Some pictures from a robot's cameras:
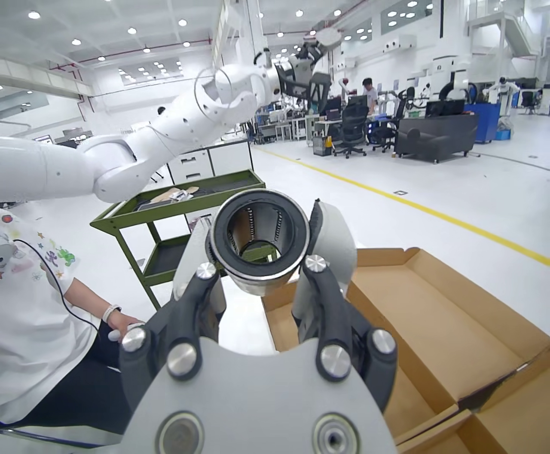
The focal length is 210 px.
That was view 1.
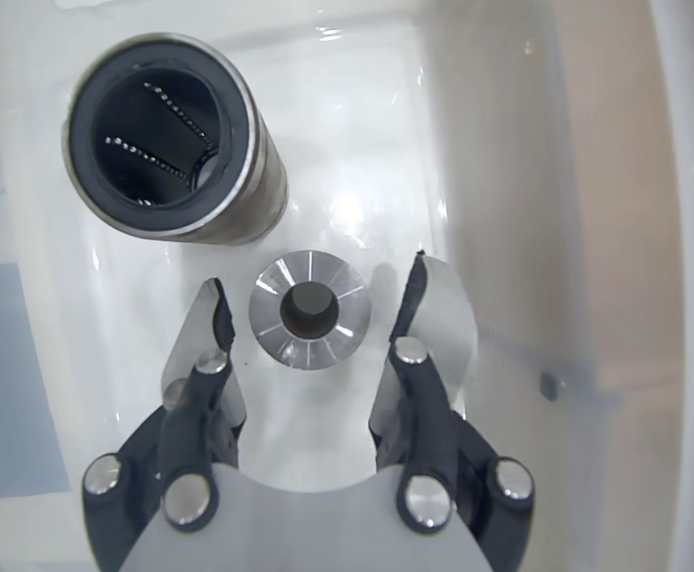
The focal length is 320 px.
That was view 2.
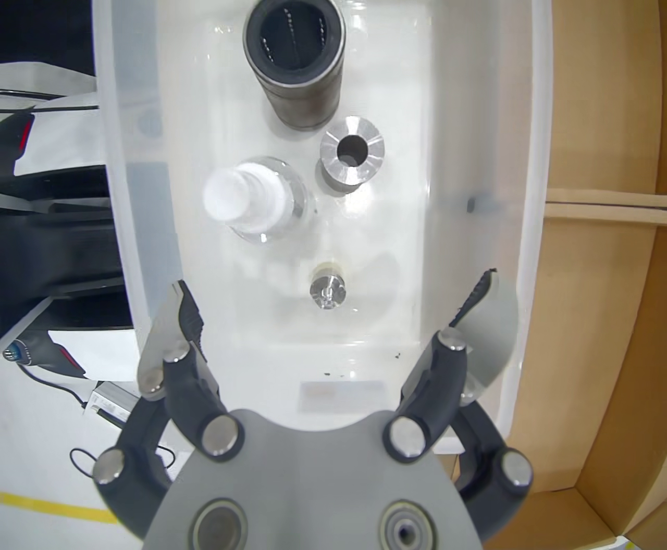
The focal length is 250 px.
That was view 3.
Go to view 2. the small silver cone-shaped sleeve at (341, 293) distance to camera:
10cm.
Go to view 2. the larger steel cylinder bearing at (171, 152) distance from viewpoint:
11cm.
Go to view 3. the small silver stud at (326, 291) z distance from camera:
18cm.
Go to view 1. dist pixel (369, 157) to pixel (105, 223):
435cm.
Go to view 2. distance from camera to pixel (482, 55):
11cm.
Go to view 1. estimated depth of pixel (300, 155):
497cm.
